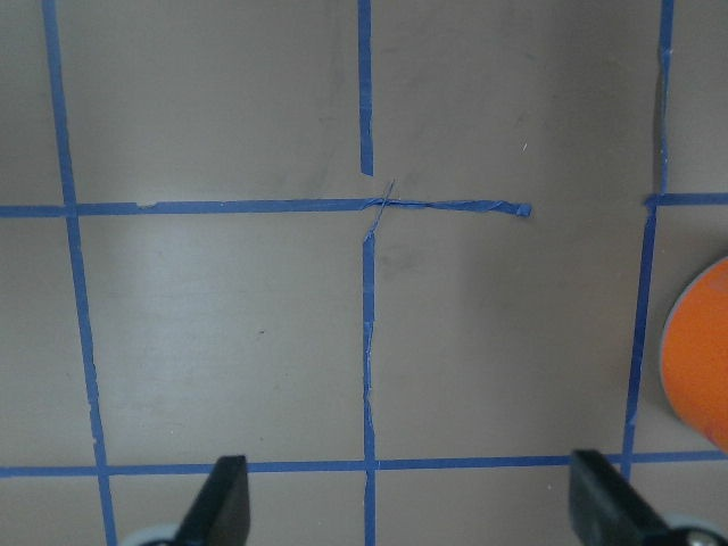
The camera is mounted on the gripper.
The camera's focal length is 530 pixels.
camera to the spot at column 696, row 412 distance pls
Reply in plain English.
42 cm from the camera.
Guess how far the spot at column 319, row 503 is from the lens. Reply in plain English.
It's about 49 cm away.
What is the depth value of the spot at column 705, row 281? Reply in plain English.
43 cm from the camera.
For this image, determine the depth of the spot at column 395, row 26. Reply in plain English.
That's 41 cm.
If I'm looking through this camera, how far away is the spot at column 102, row 443? Reply in plain English.
The spot at column 102, row 443 sits about 48 cm away.
how about the spot at column 503, row 305, is it farther than 20 cm from the camera
Reply YES or NO.
YES
